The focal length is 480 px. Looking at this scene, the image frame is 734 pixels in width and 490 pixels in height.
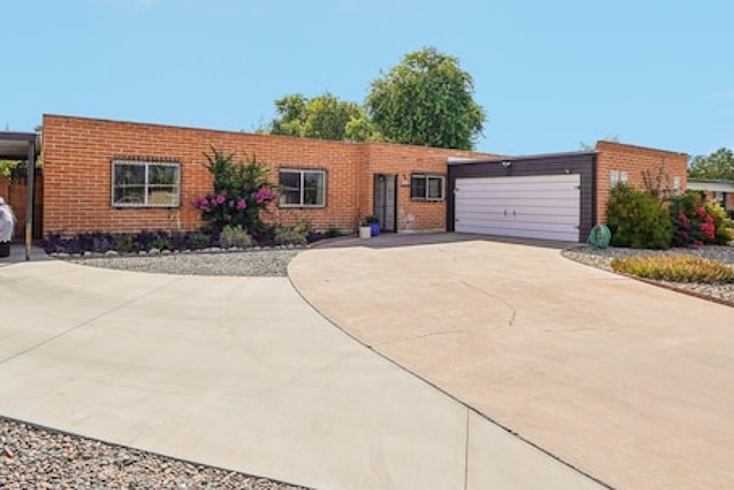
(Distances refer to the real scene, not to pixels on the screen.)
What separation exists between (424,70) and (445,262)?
69.6 feet

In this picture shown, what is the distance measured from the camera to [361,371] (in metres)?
4.09

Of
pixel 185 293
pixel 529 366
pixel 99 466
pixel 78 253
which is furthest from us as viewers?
pixel 78 253

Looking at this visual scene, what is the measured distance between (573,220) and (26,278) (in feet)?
43.6

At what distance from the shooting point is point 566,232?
14.5 metres

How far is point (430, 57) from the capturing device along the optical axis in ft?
92.5

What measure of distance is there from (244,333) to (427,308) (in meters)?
2.44

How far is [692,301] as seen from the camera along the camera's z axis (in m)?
7.45

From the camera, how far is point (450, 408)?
3.50m

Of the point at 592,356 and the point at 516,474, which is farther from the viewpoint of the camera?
the point at 592,356

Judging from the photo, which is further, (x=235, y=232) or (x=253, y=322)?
(x=235, y=232)

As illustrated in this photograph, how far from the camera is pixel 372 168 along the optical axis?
52.2 feet

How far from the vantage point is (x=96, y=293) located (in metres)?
6.25

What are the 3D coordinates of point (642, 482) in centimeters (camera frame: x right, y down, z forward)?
(139, 120, 277)

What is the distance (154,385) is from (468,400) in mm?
2283

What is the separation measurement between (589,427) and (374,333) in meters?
2.23

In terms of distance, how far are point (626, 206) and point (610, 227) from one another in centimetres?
68

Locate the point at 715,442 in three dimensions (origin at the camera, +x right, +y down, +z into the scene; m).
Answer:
(2.07, 1.17, 3.30)

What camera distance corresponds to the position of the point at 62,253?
950 cm

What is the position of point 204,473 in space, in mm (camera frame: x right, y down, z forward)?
(-838, 1157, 2483)

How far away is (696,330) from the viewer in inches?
233

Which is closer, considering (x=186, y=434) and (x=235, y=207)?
(x=186, y=434)

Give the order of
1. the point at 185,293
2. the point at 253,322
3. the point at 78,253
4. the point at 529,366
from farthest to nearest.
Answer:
the point at 78,253 → the point at 185,293 → the point at 253,322 → the point at 529,366
